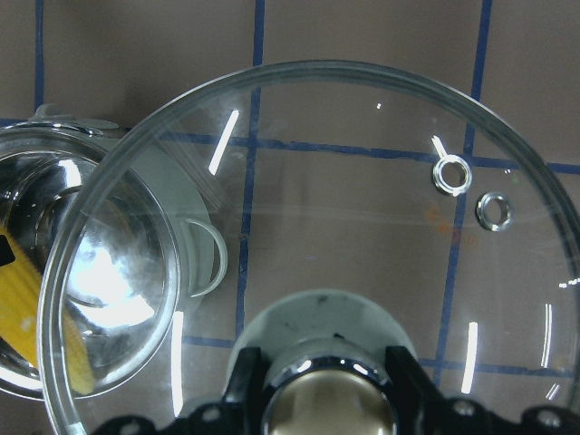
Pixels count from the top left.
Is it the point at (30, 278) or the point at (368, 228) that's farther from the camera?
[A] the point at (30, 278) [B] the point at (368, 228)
[B] the point at (368, 228)
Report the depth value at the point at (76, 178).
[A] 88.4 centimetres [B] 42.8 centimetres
[B] 42.8 centimetres
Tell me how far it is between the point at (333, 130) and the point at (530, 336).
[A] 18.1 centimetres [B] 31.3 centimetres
[B] 31.3 centimetres
